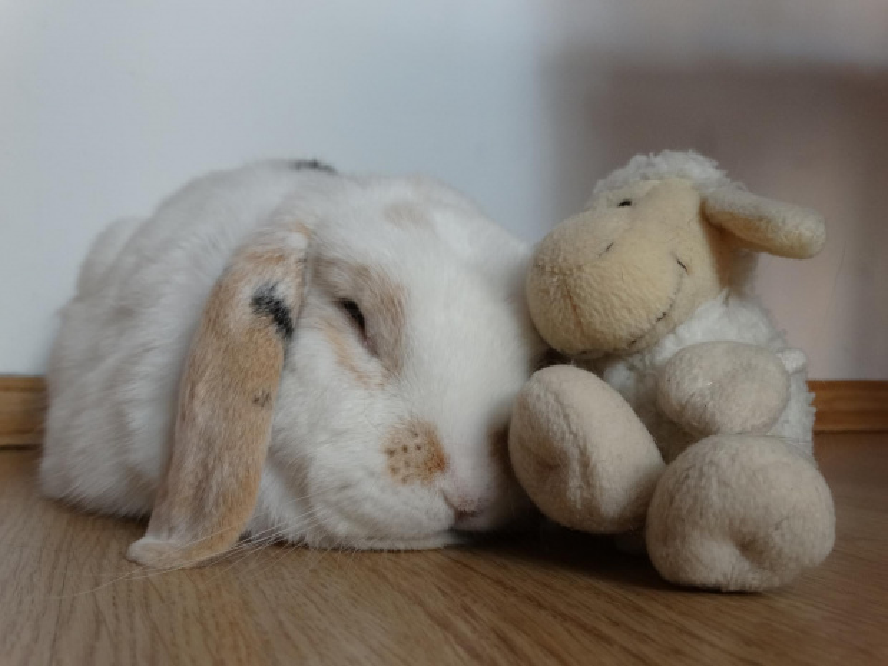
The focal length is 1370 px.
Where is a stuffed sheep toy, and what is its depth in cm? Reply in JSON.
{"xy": [673, 380], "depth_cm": 41.7}
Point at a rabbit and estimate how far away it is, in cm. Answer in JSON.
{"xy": [294, 367], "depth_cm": 46.7}
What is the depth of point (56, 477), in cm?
55.2
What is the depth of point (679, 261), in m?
0.440
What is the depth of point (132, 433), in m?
0.498
